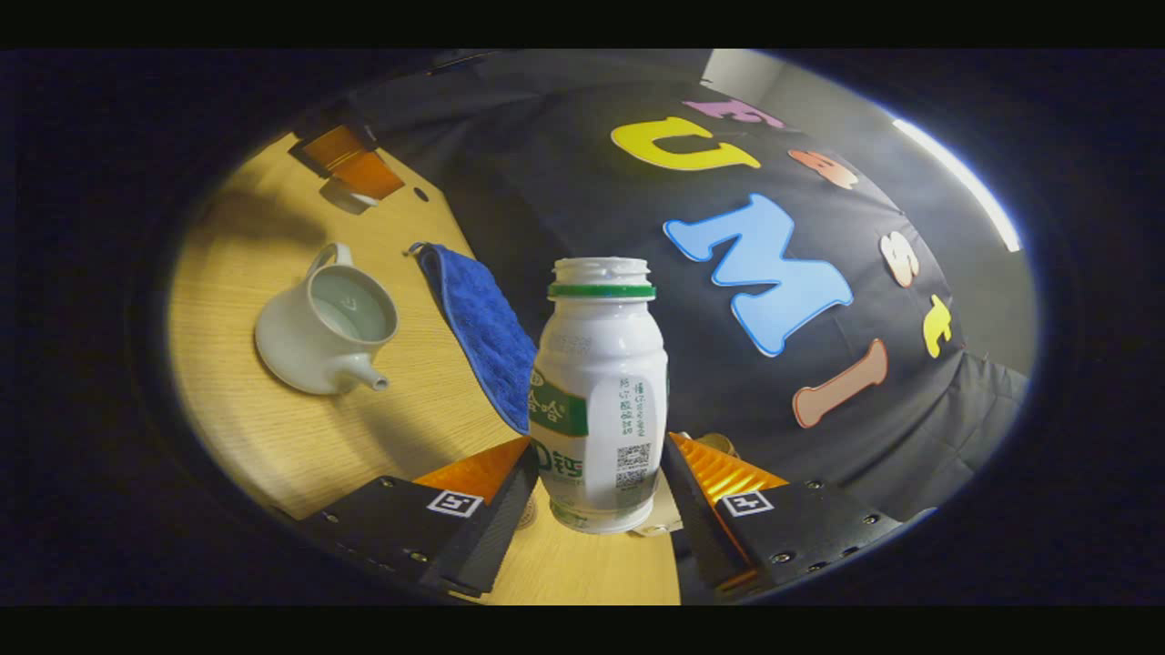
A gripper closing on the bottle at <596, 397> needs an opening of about 5 centimeters.
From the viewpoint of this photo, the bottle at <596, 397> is 9 centimeters away.
